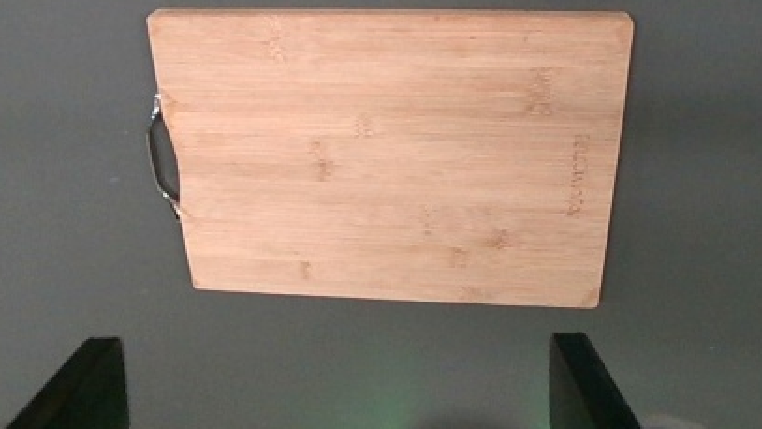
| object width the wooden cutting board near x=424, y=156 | 0.32 metres |
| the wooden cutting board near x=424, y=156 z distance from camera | 0.53 metres |
